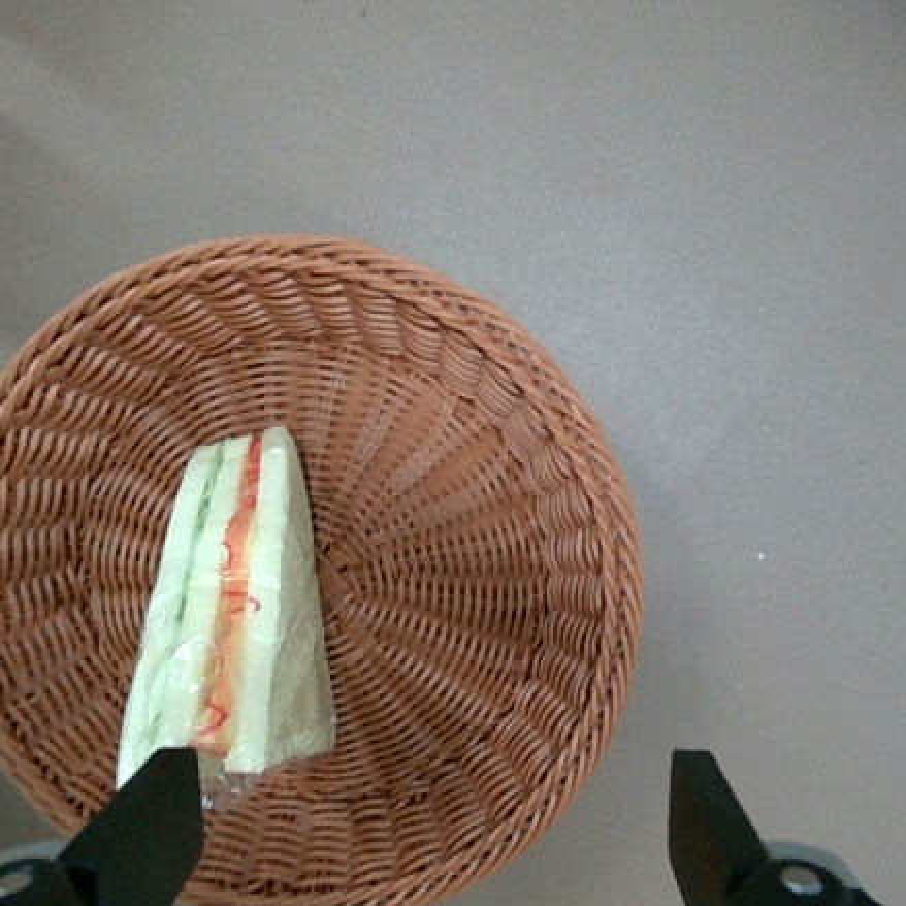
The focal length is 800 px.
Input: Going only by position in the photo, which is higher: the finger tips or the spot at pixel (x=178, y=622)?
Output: In the photo, the spot at pixel (x=178, y=622) appears higher than the finger tips.
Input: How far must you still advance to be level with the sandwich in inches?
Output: Looks like 5 inches.
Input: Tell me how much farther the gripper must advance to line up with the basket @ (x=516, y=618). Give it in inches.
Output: Still 8 inches.
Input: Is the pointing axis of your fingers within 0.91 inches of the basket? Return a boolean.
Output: False
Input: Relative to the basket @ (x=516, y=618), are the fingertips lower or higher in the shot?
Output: The fingertips are lower in the shot.
